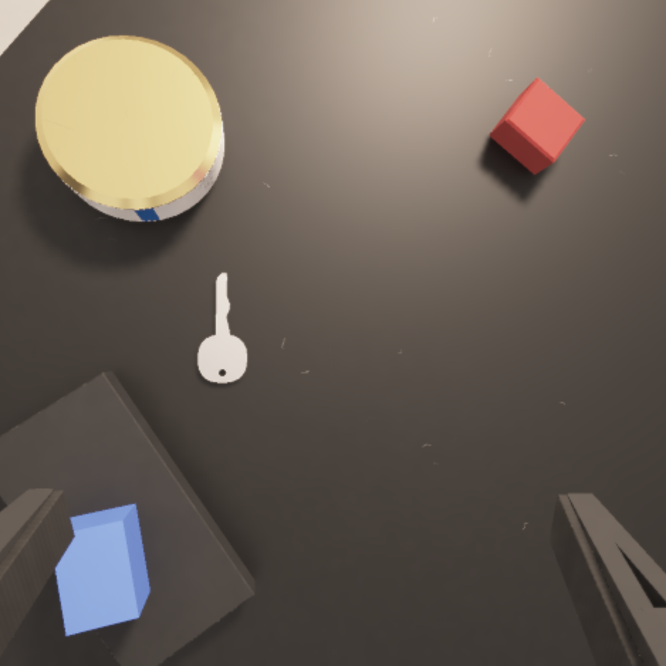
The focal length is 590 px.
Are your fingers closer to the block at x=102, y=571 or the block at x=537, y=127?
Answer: The block at x=102, y=571.
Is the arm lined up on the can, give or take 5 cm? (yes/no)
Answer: No.
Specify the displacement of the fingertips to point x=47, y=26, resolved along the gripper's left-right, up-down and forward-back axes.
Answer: 15.8 cm to the left; 9.3 cm up; 25.9 cm forward.
